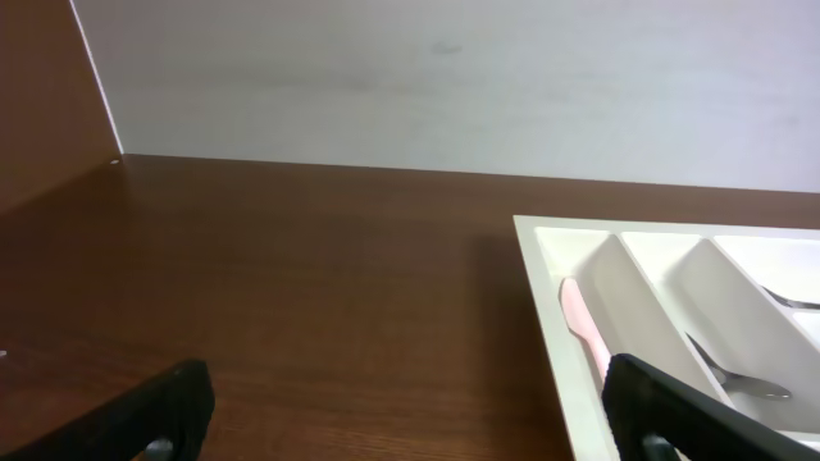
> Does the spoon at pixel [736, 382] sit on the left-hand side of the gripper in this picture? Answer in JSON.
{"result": false}
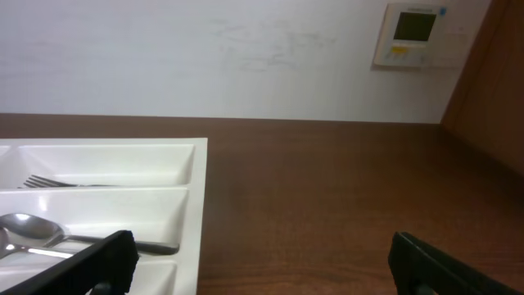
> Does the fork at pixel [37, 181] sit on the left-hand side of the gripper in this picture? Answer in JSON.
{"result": true}
